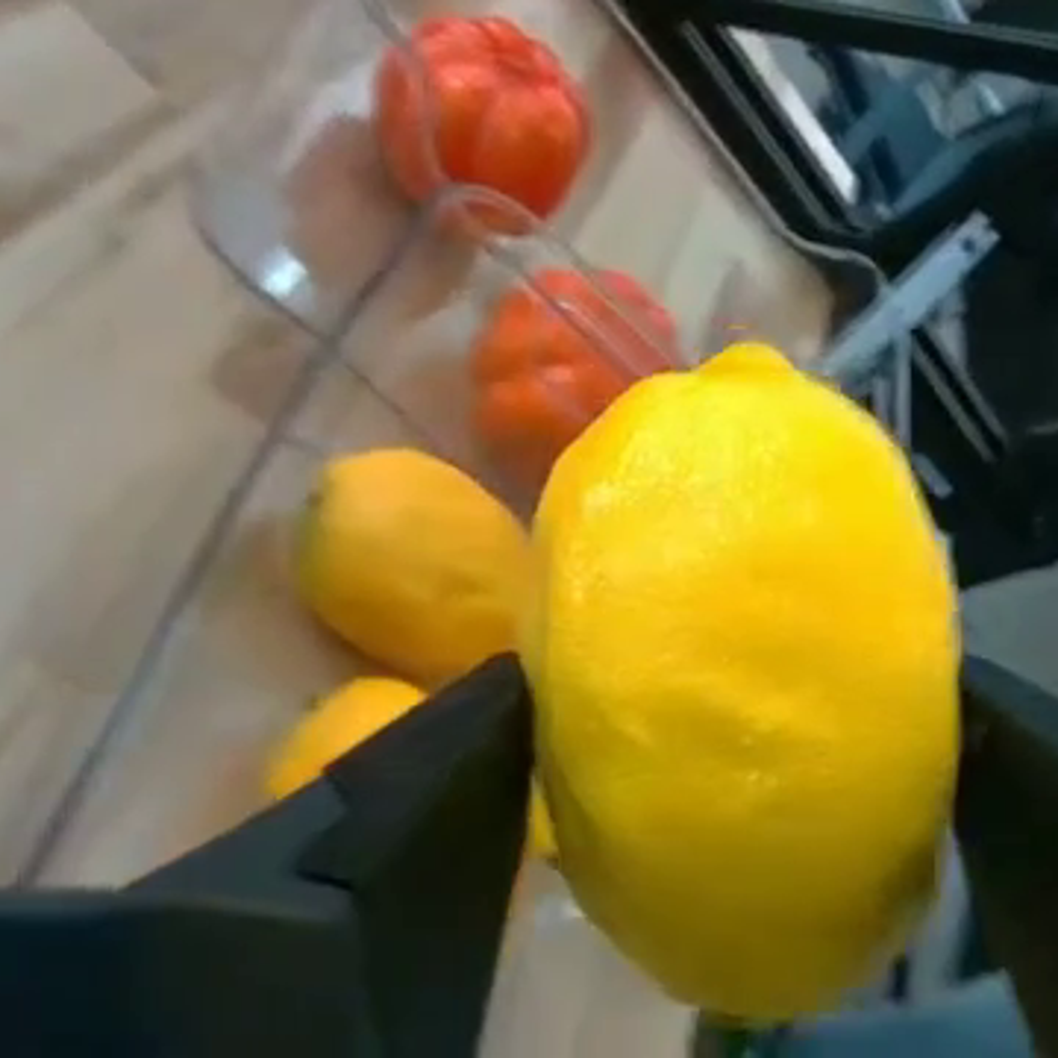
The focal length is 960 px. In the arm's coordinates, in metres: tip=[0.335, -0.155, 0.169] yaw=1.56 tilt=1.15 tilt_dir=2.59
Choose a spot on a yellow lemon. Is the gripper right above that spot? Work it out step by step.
Yellow lemon: pixel (739, 677)
Spot straight below the gripper: (109, 903)
Offset right in the image ≈ -0.020 m (measured in the arm's xy plane; from this camera angle, the point appears right of the landing spot)
Offset up in the image ≈ -0.008 m (measured in the arm's xy plane; from this camera angle, the point appears above the landing spot)
Image right, in the arm's axes = (cos(yaw), sin(yaw)) = (cos(1.56), sin(1.56)) = (0.011, 1.000)
Image up, in the arm's axes = (-sin(yaw), cos(yaw)) = (-1.000, 0.011)
Move = offset right × image right + offset up × image up = -0.020 × (0.011, 1.000) + (-0.008) × (-1.000, 0.011) = (0.008, -0.020) m
Goal = tip + move = (0.335, -0.155) + (0.008, -0.020) = (0.343, -0.175) m
Length of the move = √(0.008² + (-0.020)²) = 0.022 m
Lined up (within 0.02 m)? 0.022 ≥ 0.02, so no
